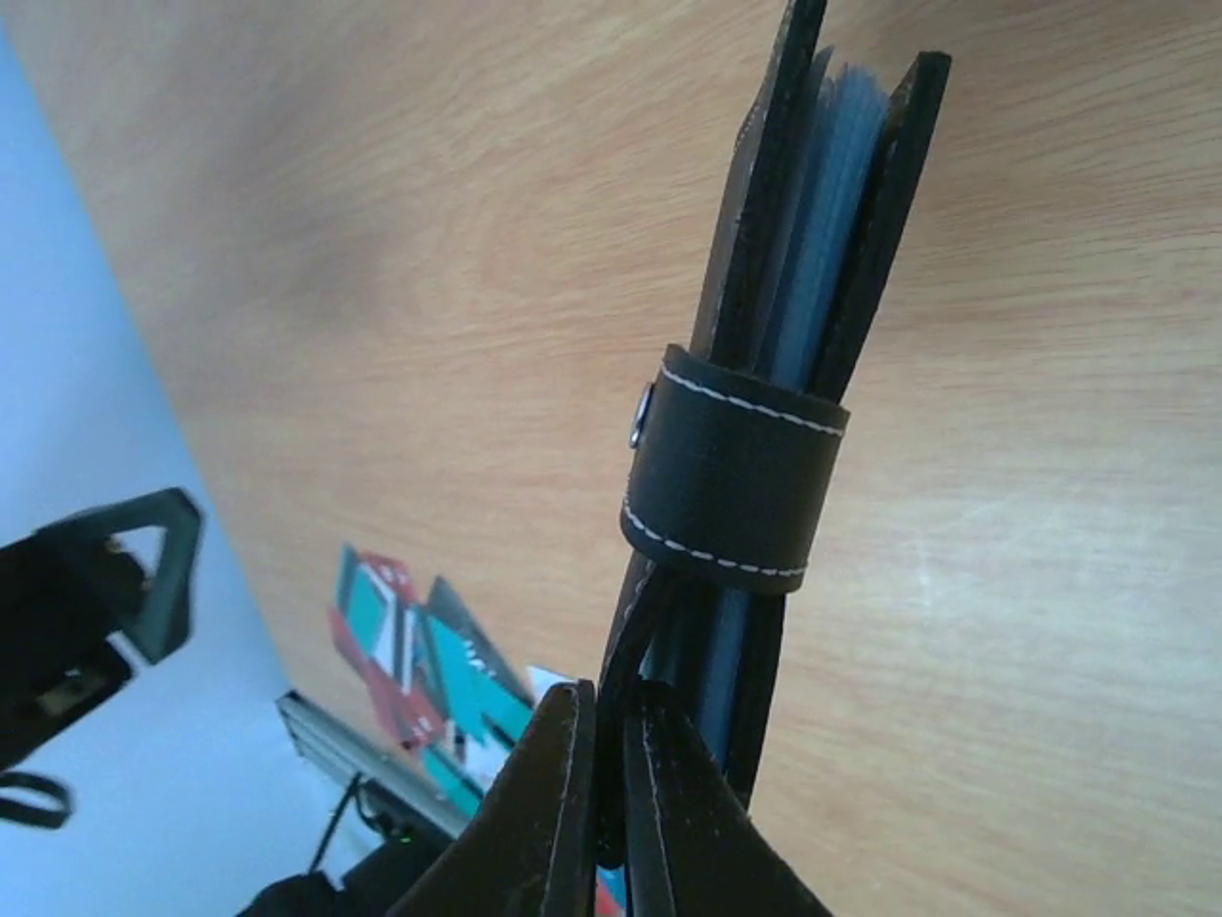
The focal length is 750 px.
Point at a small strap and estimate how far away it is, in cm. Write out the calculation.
Location: (736, 449)
Endpoints: (694, 571), (761, 380)
Size in pixels = sqrt((761 - 694)^2 + (571 - 380)^2) = 202 px
Physical size ≈ 2.1 cm
Distance = focal length * physical size / size in pixels = 750 * 2.1 / 202 = 7.8 cm
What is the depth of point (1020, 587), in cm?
17.3
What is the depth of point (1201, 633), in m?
0.15
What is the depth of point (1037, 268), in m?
0.15
